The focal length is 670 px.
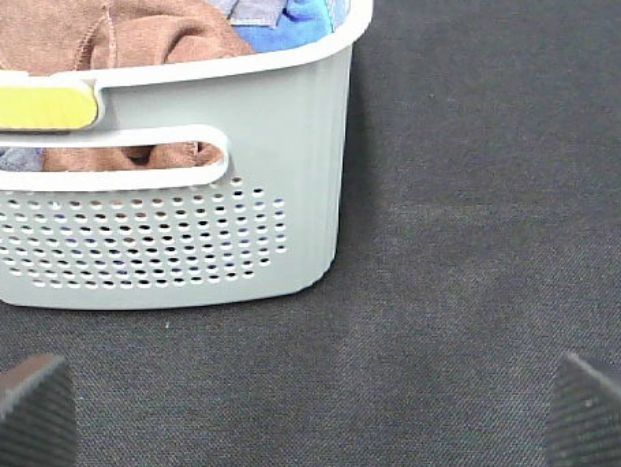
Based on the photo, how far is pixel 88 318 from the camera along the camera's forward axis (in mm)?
425

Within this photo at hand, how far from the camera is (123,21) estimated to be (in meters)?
0.465

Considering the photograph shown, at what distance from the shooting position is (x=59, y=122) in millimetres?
283

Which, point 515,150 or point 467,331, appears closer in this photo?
point 467,331

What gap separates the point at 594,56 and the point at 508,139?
0.140 m

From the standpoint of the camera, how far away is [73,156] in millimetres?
383

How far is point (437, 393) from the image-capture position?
1.275 feet

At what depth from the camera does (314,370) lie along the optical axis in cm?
40.0

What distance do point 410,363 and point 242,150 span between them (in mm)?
169

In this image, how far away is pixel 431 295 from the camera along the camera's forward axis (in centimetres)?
43.2

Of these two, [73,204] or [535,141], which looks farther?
[535,141]

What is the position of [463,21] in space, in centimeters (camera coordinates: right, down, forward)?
(14.3, -19.9, 63.0)

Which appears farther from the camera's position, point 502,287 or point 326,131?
point 502,287

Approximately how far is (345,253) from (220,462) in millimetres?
159

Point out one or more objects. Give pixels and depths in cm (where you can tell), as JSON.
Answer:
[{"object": "pale grey perforated plastic basket", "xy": [153, 230], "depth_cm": 35.5}, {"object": "long brown terry towel", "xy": [112, 18]}, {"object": "blue cloth", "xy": [305, 12], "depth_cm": 55.4}]

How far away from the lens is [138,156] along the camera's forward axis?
15.57 inches

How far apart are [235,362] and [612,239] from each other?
0.872 feet

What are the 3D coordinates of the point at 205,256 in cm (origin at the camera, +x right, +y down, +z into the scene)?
(-5.9, 1.3, 38.0)
